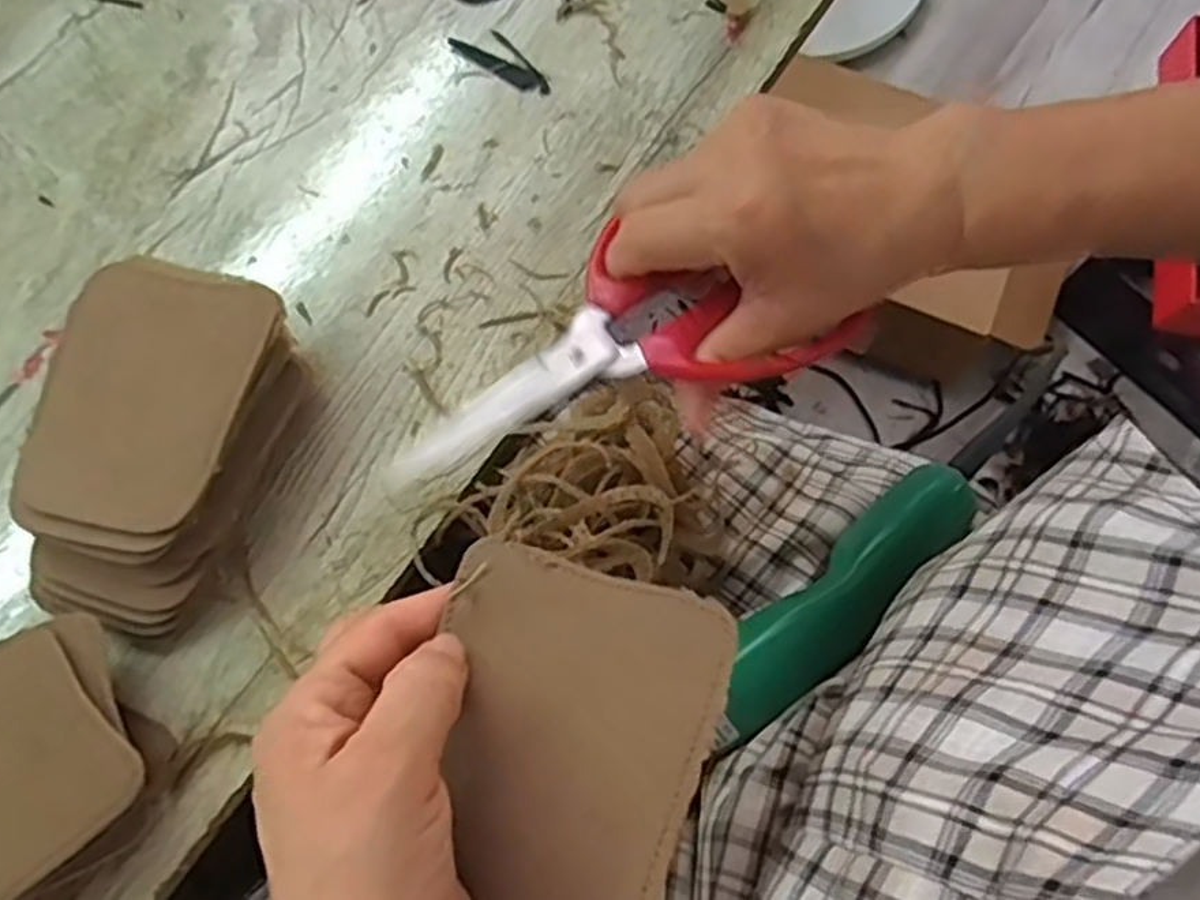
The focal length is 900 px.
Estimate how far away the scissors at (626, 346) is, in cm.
31.3
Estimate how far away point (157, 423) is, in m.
0.371
